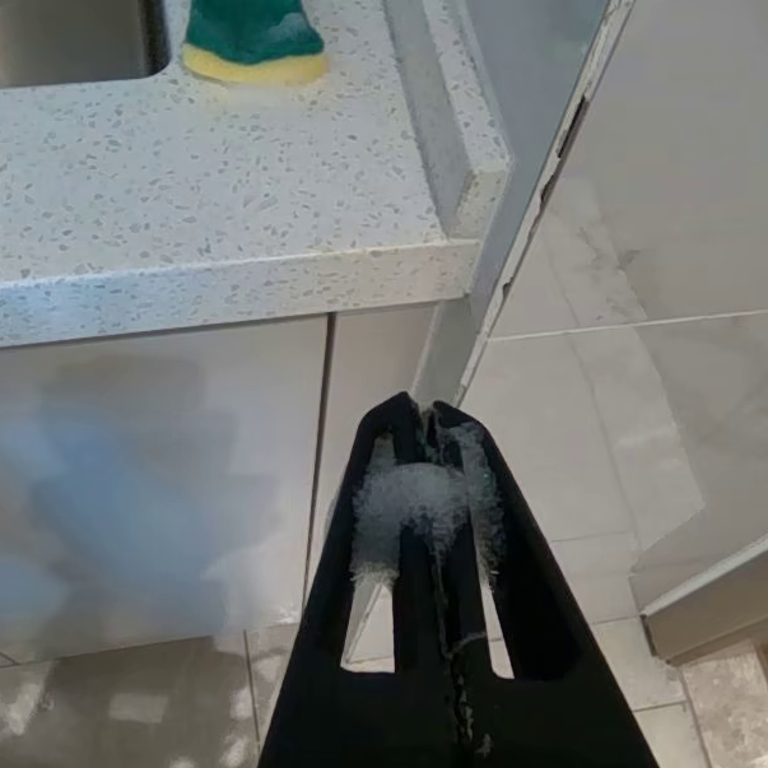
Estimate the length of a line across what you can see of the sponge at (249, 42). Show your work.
True size: about 5.4 cm
Edge pixels: (184, 42), (322, 42)
Apparent size = 322 - 184 = 138 px
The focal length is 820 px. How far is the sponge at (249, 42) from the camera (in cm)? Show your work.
Depth = focal length * true size / apparent size = 820 * 5.4 / 138 = 32.1 cm
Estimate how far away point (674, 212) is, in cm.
27.9
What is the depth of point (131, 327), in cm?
31.5
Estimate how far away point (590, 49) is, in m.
0.210
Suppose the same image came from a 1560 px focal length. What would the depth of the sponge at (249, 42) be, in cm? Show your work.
Depth = focal length * true size / apparent size = 1560 * 5.4 / 138 = 61.0 cm
